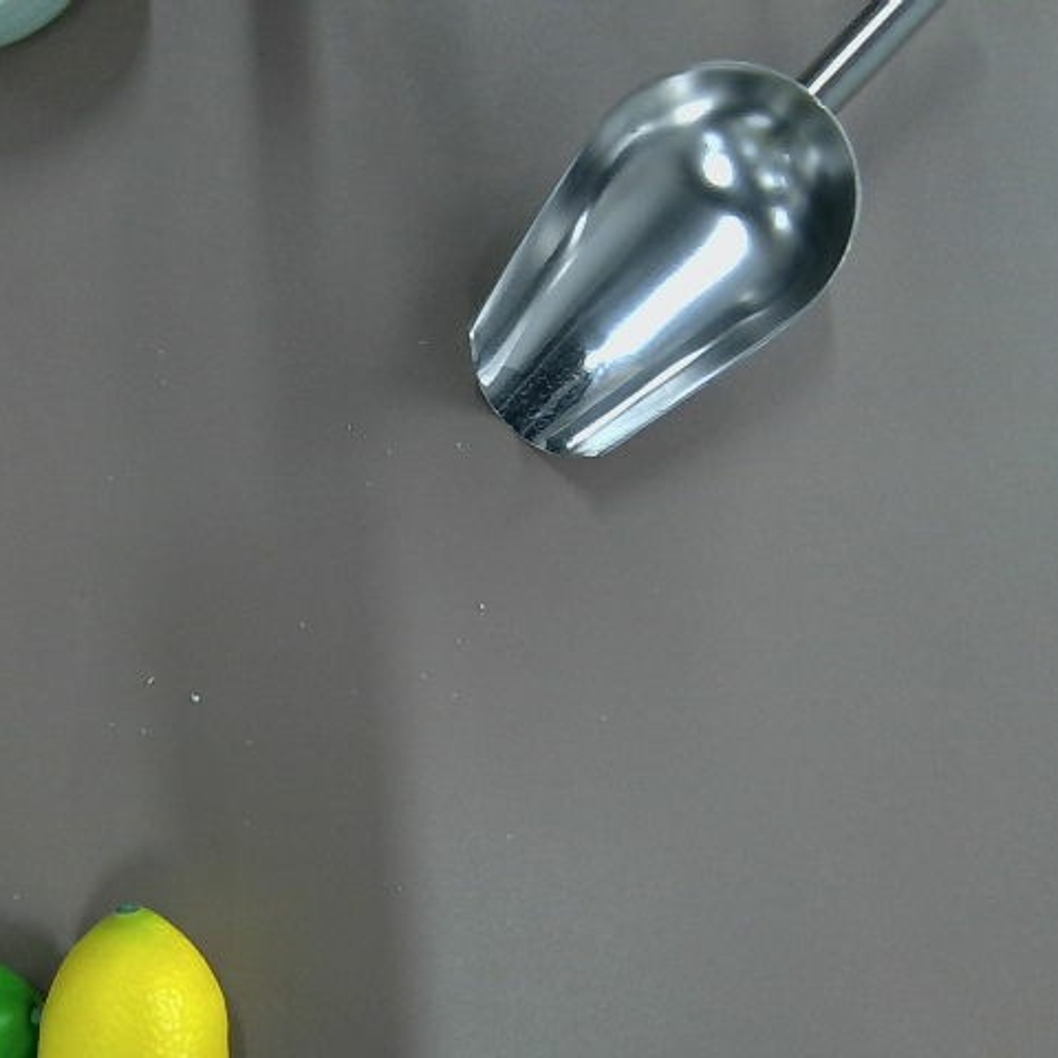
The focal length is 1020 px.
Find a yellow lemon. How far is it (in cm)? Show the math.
Position in the image: (135, 992)
Edge pixels: (54, 980), (214, 980)
Size in pixels = 214 - 54 = 160 px
Real size ≈ 5.6 cm
Distance = focal length * real size / size in pixels = 1020 * 5.6 / 160 = 35.7 cm
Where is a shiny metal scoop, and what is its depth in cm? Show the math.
Position in the image: (695, 230)
Edge pixels: (603, 126), (822, 285)
Size in pixels = sqrt((822 - 603)^2 + (285 - 126)^2) = 271 px
Real size ≈ 9.4 cm
Distance = focal length * real size / size in pixels = 1020 * 9.4 / 271 = 35.4 cm
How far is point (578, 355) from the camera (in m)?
0.37
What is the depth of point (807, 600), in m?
0.38
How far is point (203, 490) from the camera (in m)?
0.41
